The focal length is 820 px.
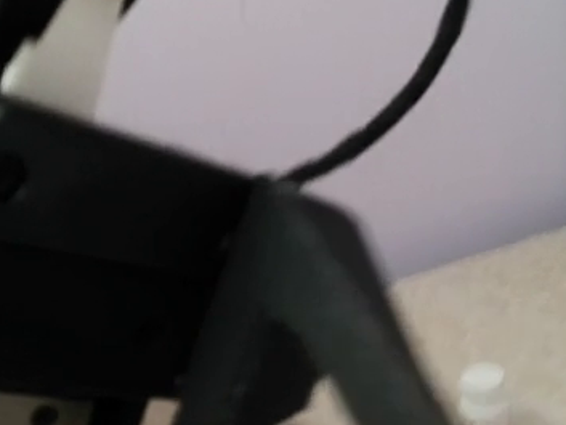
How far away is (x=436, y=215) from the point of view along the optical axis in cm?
88.0

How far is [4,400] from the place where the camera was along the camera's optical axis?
13.8 centimetres

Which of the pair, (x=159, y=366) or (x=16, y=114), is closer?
(x=16, y=114)

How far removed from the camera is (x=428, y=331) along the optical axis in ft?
2.36

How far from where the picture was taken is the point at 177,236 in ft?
0.45

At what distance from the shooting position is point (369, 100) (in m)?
0.81

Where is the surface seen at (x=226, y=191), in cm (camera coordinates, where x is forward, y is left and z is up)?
(14.0, 1.0, 0.4)

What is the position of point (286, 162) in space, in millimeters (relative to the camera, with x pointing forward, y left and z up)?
(791, -3, 48)

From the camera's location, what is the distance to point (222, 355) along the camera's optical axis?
13.5 cm

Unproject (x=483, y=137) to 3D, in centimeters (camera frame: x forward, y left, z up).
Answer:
(87.6, -21.8, 8.2)

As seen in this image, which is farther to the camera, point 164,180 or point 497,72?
point 497,72

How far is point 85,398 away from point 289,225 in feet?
0.19

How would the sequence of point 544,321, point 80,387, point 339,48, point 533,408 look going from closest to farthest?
point 80,387, point 533,408, point 544,321, point 339,48

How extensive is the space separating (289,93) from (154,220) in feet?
2.14

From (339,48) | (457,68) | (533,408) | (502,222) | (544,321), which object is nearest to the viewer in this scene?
(533,408)

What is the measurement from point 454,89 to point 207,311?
2.431ft

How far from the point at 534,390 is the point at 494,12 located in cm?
41.9

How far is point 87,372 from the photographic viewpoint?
0.14 m

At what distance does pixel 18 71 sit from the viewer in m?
0.12

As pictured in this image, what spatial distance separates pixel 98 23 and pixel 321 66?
666 millimetres

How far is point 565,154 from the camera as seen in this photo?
93.1cm

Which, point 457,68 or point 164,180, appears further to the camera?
point 457,68

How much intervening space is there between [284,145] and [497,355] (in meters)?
0.28
